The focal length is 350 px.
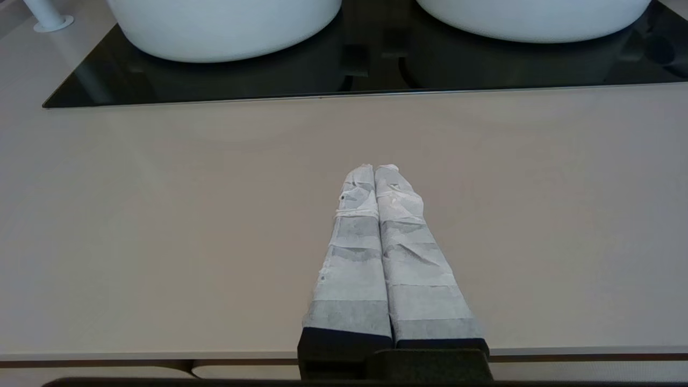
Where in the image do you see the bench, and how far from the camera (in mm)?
(162, 226), 283 mm

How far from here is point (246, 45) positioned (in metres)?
0.422

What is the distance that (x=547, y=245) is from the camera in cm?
25.6

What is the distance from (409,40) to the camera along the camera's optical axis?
459 mm

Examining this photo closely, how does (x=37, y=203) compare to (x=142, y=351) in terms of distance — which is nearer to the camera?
(x=142, y=351)

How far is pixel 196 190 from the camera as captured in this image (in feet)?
1.006

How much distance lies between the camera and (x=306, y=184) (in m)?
0.305

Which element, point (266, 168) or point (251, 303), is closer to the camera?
point (251, 303)

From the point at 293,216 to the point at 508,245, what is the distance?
0.541 feet

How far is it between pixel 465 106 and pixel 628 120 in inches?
6.24

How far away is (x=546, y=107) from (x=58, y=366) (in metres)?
0.464

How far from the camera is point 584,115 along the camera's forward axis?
0.353 metres

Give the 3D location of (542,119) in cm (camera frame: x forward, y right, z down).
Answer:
(35.3, 20.1, -8.1)

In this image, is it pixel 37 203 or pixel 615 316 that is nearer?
pixel 615 316

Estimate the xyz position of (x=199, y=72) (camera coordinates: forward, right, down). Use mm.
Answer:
(435, -180, -158)

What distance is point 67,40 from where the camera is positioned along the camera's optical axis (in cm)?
51.6

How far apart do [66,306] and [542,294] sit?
1.070ft

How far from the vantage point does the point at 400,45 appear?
45.2cm
